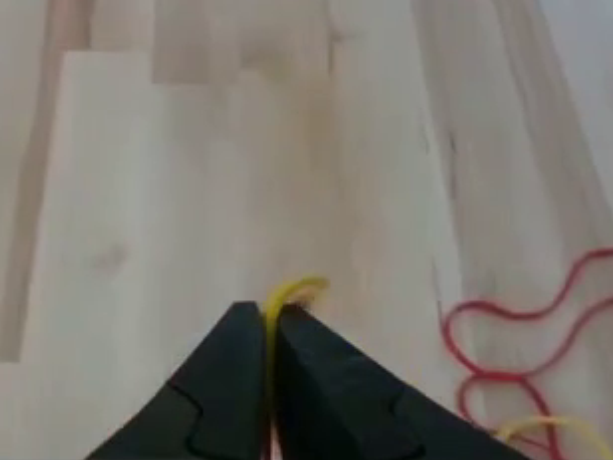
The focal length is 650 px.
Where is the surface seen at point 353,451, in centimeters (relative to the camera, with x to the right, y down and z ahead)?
(0.4, 2.2, 6.5)

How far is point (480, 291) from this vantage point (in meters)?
0.278

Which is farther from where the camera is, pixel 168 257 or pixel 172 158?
pixel 172 158

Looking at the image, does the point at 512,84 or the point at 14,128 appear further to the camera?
the point at 512,84

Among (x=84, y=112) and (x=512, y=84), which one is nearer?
(x=84, y=112)

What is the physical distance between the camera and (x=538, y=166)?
311 millimetres

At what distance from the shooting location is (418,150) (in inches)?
12.05

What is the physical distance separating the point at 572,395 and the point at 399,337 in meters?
0.068

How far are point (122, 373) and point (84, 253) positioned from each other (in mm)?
53

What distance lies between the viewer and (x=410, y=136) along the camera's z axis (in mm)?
309

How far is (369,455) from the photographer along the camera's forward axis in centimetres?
6.2

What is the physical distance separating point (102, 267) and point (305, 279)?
84mm

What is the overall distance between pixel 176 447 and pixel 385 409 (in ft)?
0.076

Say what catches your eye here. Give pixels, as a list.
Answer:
- small yellow bend (297, 287)

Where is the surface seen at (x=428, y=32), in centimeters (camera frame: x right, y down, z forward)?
(6.1, -10.1, 34.0)

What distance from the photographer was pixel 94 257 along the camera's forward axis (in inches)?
10.15

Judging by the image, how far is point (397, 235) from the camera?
0.931ft

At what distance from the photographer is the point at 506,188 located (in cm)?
30.3
